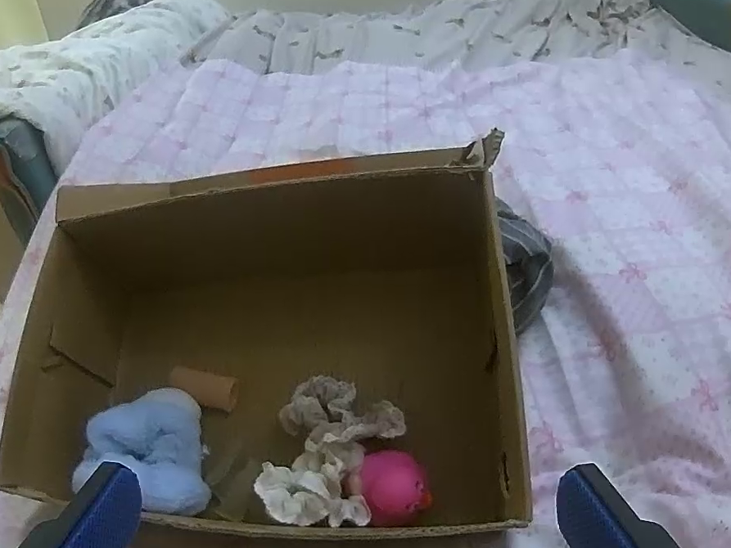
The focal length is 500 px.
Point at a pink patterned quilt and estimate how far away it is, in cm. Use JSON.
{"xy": [724, 331], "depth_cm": 30.2}
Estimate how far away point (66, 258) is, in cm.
30.4
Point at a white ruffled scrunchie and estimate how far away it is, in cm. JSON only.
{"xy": [304, 491], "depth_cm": 24.9}
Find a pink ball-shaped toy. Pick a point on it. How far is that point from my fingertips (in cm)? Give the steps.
Where the fingertips would meet: pixel (357, 464), depth ≈ 12.9 cm
Pink ball-shaped toy: pixel (396, 486), depth ≈ 25.5 cm
Ahead = object depth - fingertip depth = 25.5 - 12.9 = 12.6 cm
Right of the fingertips ≈ 2.2 cm
Down from the fingertips ≈ 4.8 cm
Distance = √(ahead² + right² + down²) = √(12.6² + 2.2² + 4.8²) = 13.7 cm
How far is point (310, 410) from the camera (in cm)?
31.4
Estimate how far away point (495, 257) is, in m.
0.240
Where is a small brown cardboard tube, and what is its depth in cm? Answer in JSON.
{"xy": [205, 386], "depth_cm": 33.4}
